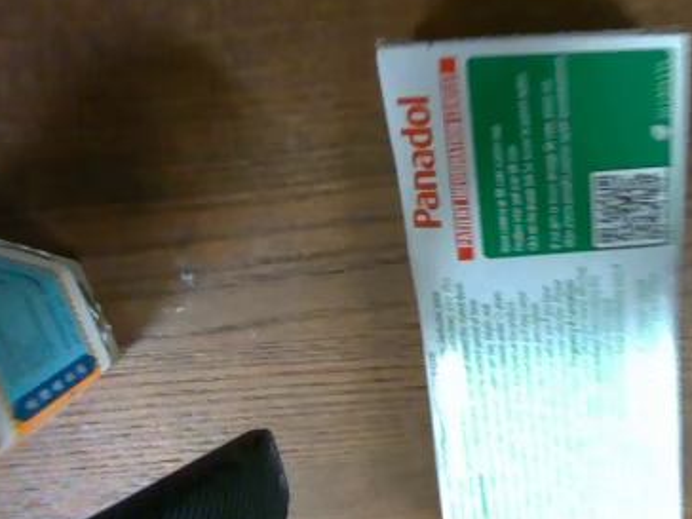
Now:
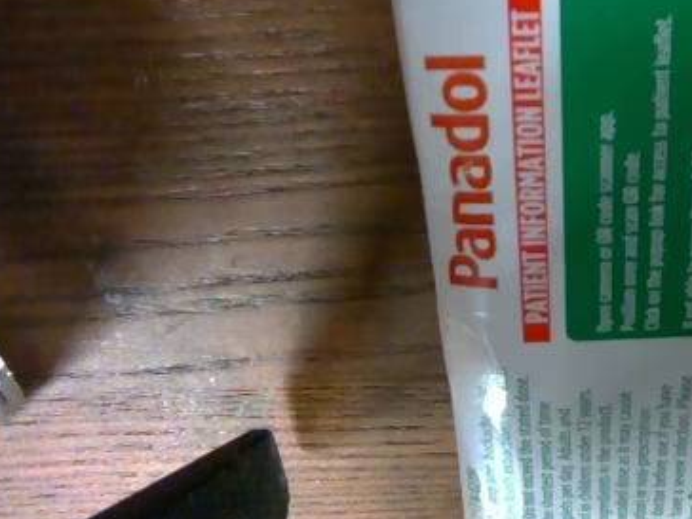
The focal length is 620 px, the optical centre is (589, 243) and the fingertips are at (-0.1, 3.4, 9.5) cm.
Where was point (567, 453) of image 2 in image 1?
[489, 335]
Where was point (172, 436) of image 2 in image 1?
[220, 381]
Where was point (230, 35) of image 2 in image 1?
[275, 98]
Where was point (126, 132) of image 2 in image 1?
[203, 161]
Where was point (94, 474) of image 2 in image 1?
[160, 415]
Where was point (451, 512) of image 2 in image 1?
[422, 436]
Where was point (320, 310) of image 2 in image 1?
[327, 279]
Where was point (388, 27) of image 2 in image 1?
[375, 86]
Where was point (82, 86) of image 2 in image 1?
[178, 133]
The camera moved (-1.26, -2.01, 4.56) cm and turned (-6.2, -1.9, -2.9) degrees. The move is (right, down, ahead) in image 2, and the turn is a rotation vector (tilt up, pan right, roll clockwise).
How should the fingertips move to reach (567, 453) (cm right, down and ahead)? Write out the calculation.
In image 1: (489, 335)
Lens distortion: small
Without the rotation = (489, 335) rotated by (6.2, 1.9, 2.9) degrees = (508, 262)
Parallax in y = 262 − 453 = -191 px
Pixels from centre = 262 − 243 = 19 px
Depth = (focal length × move down − pixels from centre × move ahead) / parallax = (620 × (-2.01) − 19 × 4.56) / (-191) = (-1246.2 − 86.64) / (-191) = -1332.84 / (-191) = 7.0 cm
Right of the camera = (x − centre x) × depth / focal length = (567 − 589) × 7.0 / 620 = -0.2 cm
Down from the camera = (y − centre y) × depth / focal length = (453 − 243) × 7.0 / 620 = 2.4 cm
From the fingertips = (right, down, depth) − fingertips = (-0.2, 2.4, 7.0) − (-0.1, 3.4, 9.5) = (-0.1, -1.0, -2.5) cm
Between the fingers? no
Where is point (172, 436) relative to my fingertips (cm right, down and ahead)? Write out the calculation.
In image 1: (220, 381)
Lens distortion: small
Without the rotation = (220, 381) rotated by (6.2, 1.9, 2.9) degrees = (248, 293)
Parallax in y = 293 − 436 = -143 px
Pixels from centre = 293 − 243 = 50 px
Depth = (focal length × move down − pixels from centre × move ahead) / parallax = (620 × (-2.01) − 50 × 4.56) / (-143) = (-1246.2 − 228) / (-143) = -1474.2 / (-143) = 10.3 cm
Right of the camera = (x − centre x) × depth / focal length = (172 − 589) × 10.3 / 620 = -6.9 cm
Down from the camera = (y − centre y) × depth / focal length = (436 − 243) × 10.3 / 620 = 3.2 cm
From the fingertips = (right, down, depth) − fingertips = (-6.9, 3.2, 10.3) − (-0.1, 3.4, 9.5) = (-6.8, -0.2, 0.8) cm
Between the fingers? no
